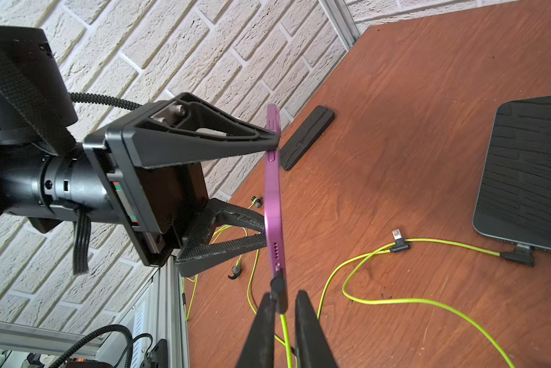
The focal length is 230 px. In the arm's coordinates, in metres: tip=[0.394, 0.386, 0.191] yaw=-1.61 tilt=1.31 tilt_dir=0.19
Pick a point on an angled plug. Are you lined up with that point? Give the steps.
Angled plug: at (517, 255)
Going straight down, the gripper lands at: (418, 359)
Error right in the picture ≈ 0.097 m
Error up in the picture ≈ 0.055 m
Picture right, in the arm's axes = (cos(yaw), sin(yaw)) = (cos(-1.61), sin(-1.61)) = (-0.039, -0.999)
Picture up, in the arm's axes = (-sin(yaw), cos(yaw)) = (0.999, -0.039)
Move = error right · picture right + error up · picture up = 0.097 · (-0.039, -0.999) + 0.055 · (0.999, -0.039) = (0.051, -0.099) m
New position = tip + move = (0.394, 0.386) + (0.051, -0.099) = (0.445, 0.287) m
Length of the move = √(0.051² + (-0.099)²) = 0.111 m
Lined up (within 0.02 m)? 0.111 ≥ 0.02, so no
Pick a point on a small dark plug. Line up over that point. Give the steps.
Small dark plug: at (279, 287)
Going straight down, the gripper lands at: (418, 359)
Error right in the picture ≈ 0.003 m
Error up in the picture ≈ 0.004 m
Picture right, in the arm's axes = (cos(yaw), sin(yaw)) = (cos(-1.61), sin(-1.61)) = (-0.039, -0.999)
Picture up, in the arm's axes = (-sin(yaw), cos(yaw)) = (0.999, -0.039)
Move = error right · picture right + error up · picture up = 0.003 · (-0.039, -0.999) + 0.004 · (0.999, -0.039) = (0.004, -0.003) m
New position = tip + move = (0.394, 0.386) + (0.004, -0.003) = (0.398, 0.383) m
Length of the move = √(0.004² + (-0.003)²) = 0.005 m
Already lined up (within 0.02 m)? 0.005 < 0.02, so yes
